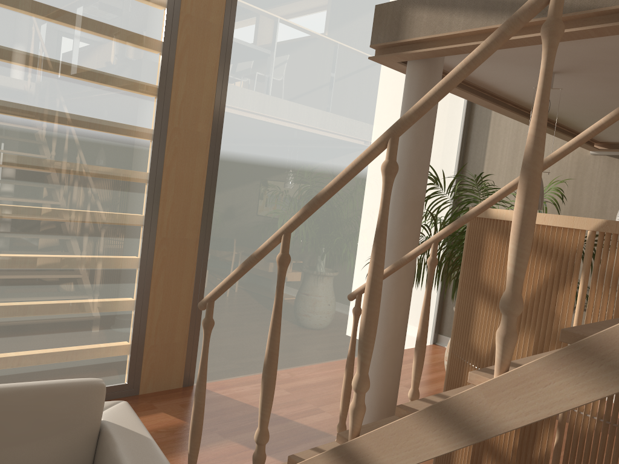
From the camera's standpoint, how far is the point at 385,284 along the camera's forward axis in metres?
3.02

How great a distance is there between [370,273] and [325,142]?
11.3ft

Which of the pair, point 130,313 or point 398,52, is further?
point 130,313

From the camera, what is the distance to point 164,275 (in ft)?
12.9

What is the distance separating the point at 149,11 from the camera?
3600 mm

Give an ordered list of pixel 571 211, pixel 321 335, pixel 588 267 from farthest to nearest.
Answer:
pixel 571 211, pixel 321 335, pixel 588 267

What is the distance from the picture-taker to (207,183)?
13.4 ft

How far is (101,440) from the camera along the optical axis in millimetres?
2095

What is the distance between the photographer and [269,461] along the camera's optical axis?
319 centimetres

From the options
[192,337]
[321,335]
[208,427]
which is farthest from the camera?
[321,335]

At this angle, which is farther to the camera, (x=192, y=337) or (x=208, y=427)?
(x=192, y=337)

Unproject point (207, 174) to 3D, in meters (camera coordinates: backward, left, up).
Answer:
(-4.07, 0.77, 0.44)

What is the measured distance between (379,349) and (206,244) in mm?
1731

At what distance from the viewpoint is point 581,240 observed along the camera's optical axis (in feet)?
7.19

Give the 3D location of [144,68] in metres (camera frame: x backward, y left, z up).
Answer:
(-3.63, 1.12, 1.11)

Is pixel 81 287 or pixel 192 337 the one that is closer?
pixel 81 287

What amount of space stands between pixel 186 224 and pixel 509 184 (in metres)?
2.49

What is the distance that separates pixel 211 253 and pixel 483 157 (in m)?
3.63

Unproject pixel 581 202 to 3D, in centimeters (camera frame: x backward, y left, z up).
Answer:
(-546, -277, 30)

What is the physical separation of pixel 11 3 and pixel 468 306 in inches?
120

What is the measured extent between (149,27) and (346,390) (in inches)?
105

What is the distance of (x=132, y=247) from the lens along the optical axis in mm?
3741

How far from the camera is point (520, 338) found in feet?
7.83
